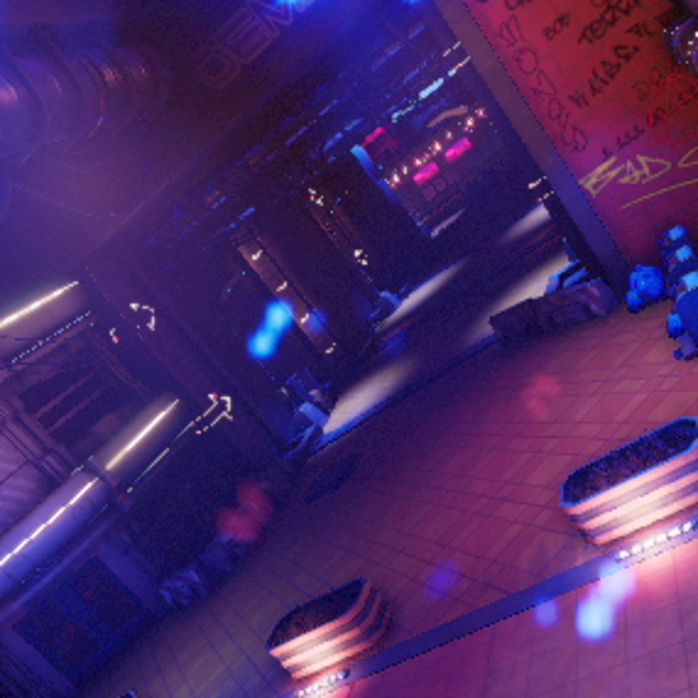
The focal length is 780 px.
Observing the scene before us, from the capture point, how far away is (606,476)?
10.9 metres

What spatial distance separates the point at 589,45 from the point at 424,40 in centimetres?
830

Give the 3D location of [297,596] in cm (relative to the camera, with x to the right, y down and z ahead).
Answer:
(-109, 551, 1691)

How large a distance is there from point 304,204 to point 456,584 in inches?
1208

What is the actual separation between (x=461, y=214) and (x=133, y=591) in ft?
134

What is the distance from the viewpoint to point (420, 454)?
1949 centimetres

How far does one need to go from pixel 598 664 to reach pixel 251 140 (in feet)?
72.1

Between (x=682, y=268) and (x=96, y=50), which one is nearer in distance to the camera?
(x=682, y=268)

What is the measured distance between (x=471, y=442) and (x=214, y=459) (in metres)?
11.8

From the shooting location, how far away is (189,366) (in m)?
27.2

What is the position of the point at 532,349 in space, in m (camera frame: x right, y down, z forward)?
(4.95, 0.07, 20.64)

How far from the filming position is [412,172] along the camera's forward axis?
72.0m

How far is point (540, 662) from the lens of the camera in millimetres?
9563

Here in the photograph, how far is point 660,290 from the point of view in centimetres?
1732

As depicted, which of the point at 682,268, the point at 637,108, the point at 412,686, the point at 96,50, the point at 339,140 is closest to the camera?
the point at 412,686

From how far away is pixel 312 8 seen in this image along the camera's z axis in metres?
20.4

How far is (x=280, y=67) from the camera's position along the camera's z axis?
21.0 metres

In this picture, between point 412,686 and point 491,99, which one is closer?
point 412,686

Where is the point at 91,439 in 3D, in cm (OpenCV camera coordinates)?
(-752, 281, 2380)

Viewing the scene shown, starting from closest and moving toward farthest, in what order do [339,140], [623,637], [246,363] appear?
[623,637] → [339,140] → [246,363]

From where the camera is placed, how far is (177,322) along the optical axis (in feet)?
91.0

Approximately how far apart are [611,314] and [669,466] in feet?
30.9

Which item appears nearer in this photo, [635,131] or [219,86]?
[635,131]
